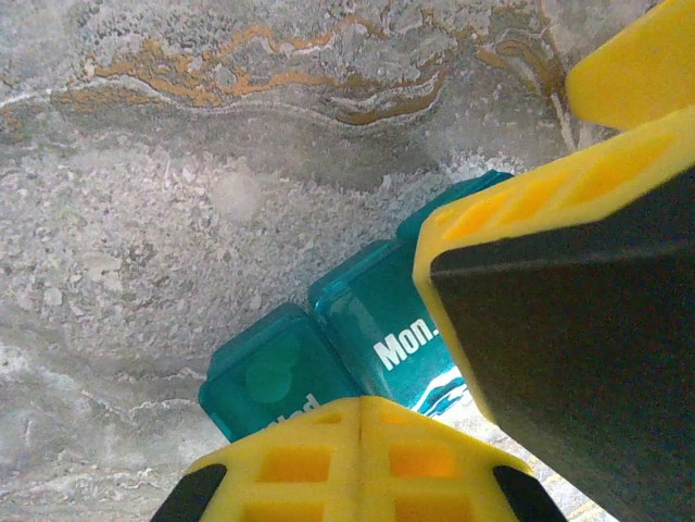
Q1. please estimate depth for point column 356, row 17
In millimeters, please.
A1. roughly 110 mm

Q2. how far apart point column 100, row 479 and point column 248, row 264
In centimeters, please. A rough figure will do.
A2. roughly 6 cm

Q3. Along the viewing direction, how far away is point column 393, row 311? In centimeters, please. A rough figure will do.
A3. roughly 9 cm

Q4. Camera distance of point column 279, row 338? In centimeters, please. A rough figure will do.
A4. roughly 9 cm

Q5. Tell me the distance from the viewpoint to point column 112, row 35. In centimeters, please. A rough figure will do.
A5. roughly 10 cm

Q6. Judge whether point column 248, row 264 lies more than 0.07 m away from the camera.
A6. yes

